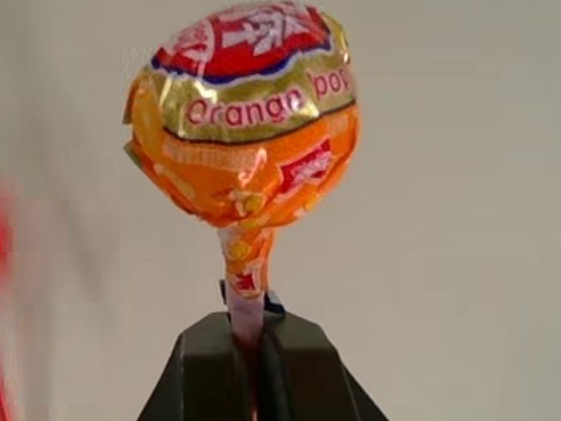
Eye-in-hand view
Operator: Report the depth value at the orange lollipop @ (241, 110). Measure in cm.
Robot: 8.4 centimeters.
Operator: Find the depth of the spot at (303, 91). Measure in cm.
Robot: 8.6 centimeters.
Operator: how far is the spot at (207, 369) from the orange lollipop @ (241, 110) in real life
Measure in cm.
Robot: 3.4 centimeters.
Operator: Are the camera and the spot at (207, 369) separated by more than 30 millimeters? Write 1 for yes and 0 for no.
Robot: 1
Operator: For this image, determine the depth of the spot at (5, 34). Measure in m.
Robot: 0.185 meters.
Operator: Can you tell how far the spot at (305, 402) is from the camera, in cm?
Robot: 7.1 centimeters.
